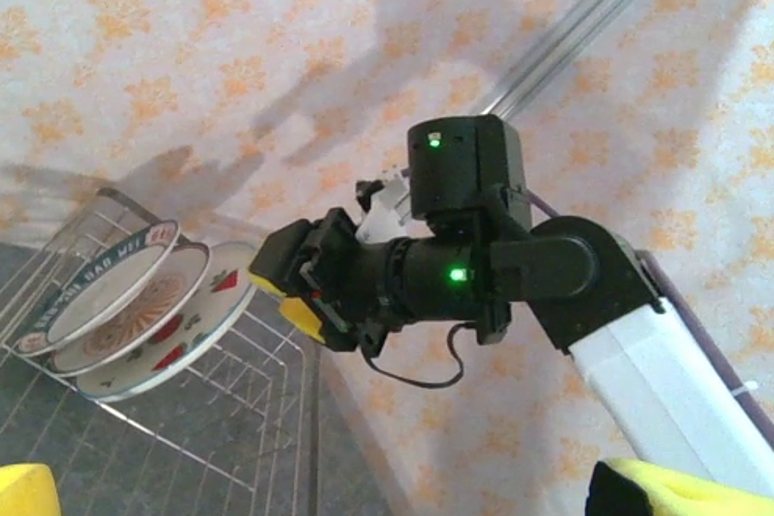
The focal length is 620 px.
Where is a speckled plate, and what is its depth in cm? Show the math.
Location: (110, 280)
Opposite edges: (34, 356), (168, 222)
Apparent span = √((168 − 34)² + (356 − 222)²) = 190 px
Physical span ≈ 17.0 cm
Distance from the camera = focal length × physical span / apparent span = 620 × 17.0 / 190 = 55.5 cm
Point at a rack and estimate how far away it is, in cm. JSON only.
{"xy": [186, 482], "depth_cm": 59.8}
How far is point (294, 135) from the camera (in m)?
0.727
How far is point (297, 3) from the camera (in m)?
0.594
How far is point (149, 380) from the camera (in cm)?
48.6
